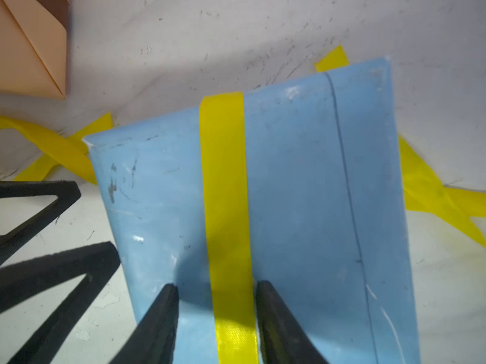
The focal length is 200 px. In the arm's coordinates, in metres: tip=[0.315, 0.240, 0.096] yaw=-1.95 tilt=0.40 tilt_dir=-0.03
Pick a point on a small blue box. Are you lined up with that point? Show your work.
Small blue box: at (305, 188)
Spot straight below the gripper: (216, 294)
Error right in the picture ~ 0.037 m
Error up in the picture ~ 0.048 m
Picture right, in the arm's axes = (cos(yaw), sin(yaw)) = (cos(-1.95), sin(-1.95)) = (-0.370, -0.929)
Picture up, in the arm's axes = (-sin(yaw), cos(yaw)) = (0.929, -0.370)
Move = error right * picture right + error up * picture up = 0.037 * (-0.370, -0.929) + 0.048 * (0.929, -0.370) = (0.031, -0.052) m
New position = tip + move = (0.315, 0.240) + (0.031, -0.052) = (0.346, 0.188) m
Distance to move = sqrt(0.031**2 + (-0.052)**2) = 0.061 m
Lined up (within 0.02 m)? 0.061 >= 0.02, so no
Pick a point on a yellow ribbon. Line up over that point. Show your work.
Yellow ribbon: at (224, 188)
Spot straight below the gripper: (216, 294)
Error right in the picture ~ 0.003 m
Error up in the picture ~ 0.046 m
Picture right, in the arm's axes = (cos(yaw), sin(yaw)) = (cos(-1.95), sin(-1.95)) = (-0.370, -0.929)
Picture up, in the arm's axes = (-sin(yaw), cos(yaw)) = (0.929, -0.370)
Move = error right * picture right + error up * picture up = 0.003 * (-0.370, -0.929) + 0.046 * (0.929, -0.370) = (0.042, -0.020) m
New position = tip + move = (0.315, 0.240) + (0.042, -0.020) = (0.357, 0.220) m
Distance to move = sqrt(0.042**2 + (-0.020)**2) = 0.047 m
Lined up to begin with (within 0.02 m)? 0.047 >= 0.02, so no
